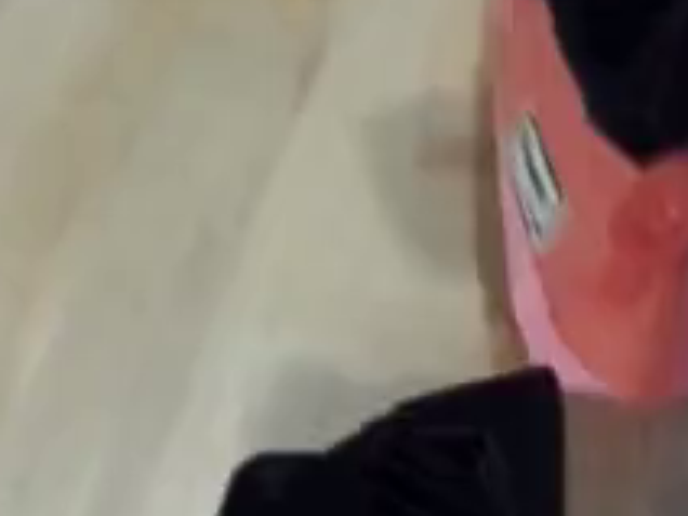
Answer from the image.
Say the depth of point (582, 358). (Unit: inches) Return JSON.
=> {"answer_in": 12.1}
What's the range from the camera to point (400, 47) in inches? Return JSON.
=> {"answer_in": 16.4}
Report the depth value at point (332, 137). (Unit: inches) Return JSON.
=> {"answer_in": 15.8}
At what distance from the camera does point (43, 468) appear in inches? Return JSON.
=> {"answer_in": 14.0}
Find the real distance, not the image one, between point (43, 468) and point (400, 47). (Unit: inches) Return JSON.
=> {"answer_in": 7.1}
How far into the scene is point (14, 462), counting from the camera in inches? Return JSON.
=> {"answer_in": 14.1}
Compute the depth of point (92, 160) in camera coordinates. (Unit: inches) Return JSON.
=> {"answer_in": 16.1}
